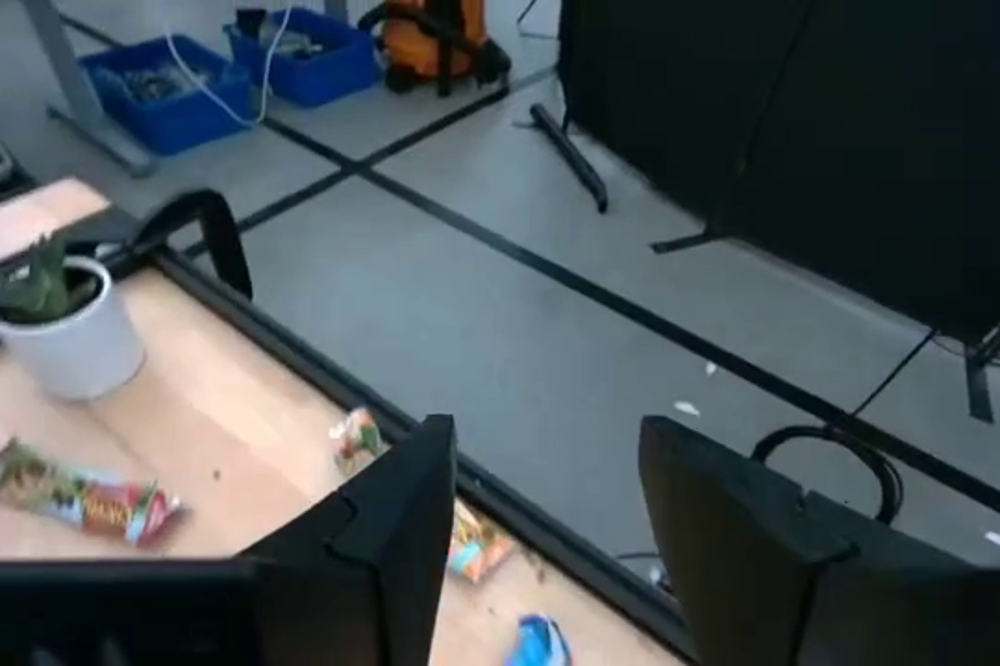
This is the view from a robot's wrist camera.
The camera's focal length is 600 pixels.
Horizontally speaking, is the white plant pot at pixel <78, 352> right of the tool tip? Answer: no
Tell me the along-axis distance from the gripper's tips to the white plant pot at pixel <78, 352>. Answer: The white plant pot at pixel <78, 352>: 27.9cm.
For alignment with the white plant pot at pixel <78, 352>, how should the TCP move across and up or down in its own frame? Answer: The gripper should go 29.3cm to the left and 9.7cm down.
